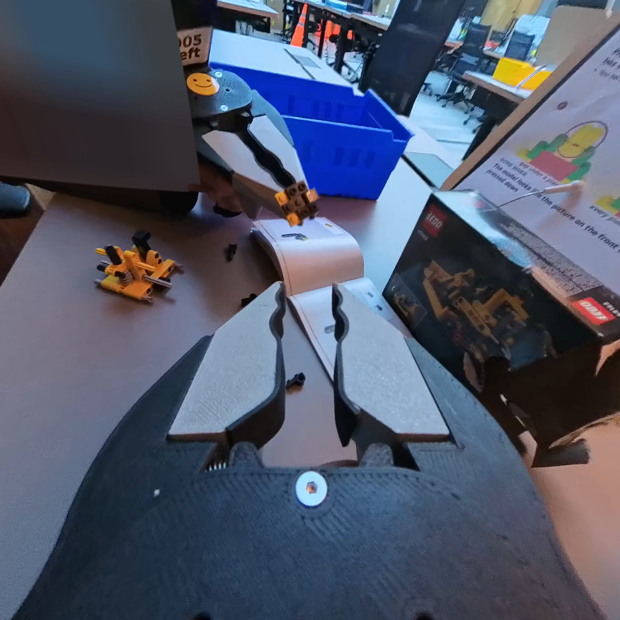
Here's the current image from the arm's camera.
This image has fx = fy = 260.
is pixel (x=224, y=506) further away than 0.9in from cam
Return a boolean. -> True
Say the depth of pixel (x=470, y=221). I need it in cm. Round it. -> 18cm.
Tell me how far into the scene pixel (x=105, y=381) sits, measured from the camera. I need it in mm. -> 193mm.
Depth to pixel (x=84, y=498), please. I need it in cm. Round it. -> 5cm.
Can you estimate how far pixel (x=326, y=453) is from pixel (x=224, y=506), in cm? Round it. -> 16cm.
